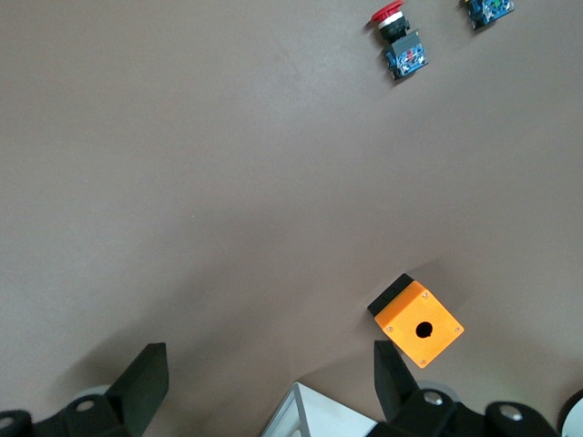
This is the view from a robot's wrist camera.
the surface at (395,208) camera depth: 45.5 centimetres
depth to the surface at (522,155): 45.9 centimetres
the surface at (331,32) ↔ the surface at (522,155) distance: 29.4 centimetres
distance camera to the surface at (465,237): 47.2 centimetres
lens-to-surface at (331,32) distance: 40.7 centimetres
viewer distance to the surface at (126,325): 44.5 centimetres
